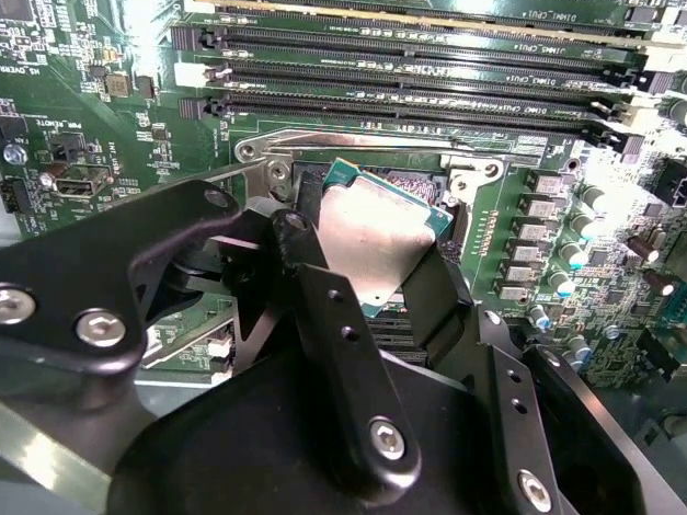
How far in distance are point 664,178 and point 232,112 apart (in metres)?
0.170

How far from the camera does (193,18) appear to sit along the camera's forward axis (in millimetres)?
140

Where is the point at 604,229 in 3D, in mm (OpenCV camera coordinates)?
(112, -12, 186)

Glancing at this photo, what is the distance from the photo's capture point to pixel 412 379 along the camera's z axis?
3.46 inches

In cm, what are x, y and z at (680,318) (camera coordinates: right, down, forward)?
(16.2, 2.9, 20.6)

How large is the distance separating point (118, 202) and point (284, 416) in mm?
141

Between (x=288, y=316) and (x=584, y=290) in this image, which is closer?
(x=288, y=316)

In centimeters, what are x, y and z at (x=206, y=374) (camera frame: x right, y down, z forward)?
(-7.1, 6.1, 22.5)

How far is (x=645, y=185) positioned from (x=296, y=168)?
0.142 m

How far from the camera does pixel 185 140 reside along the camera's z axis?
162 mm

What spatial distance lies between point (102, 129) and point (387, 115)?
0.347 ft

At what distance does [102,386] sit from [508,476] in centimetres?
6.4

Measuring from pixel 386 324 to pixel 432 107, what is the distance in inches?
4.03

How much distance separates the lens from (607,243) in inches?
7.45

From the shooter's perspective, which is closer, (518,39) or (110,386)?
(110,386)

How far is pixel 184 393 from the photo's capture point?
21.6cm

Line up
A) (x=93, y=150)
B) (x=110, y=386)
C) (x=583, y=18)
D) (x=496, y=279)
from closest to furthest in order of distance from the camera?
(x=110, y=386), (x=583, y=18), (x=93, y=150), (x=496, y=279)

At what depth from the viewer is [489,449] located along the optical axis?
3.01 inches

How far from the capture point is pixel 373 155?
165 millimetres

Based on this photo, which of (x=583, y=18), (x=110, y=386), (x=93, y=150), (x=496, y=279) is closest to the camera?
(x=110, y=386)

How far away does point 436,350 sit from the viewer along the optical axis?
12.6cm

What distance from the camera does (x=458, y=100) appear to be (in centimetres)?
15.5

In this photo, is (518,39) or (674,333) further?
(674,333)
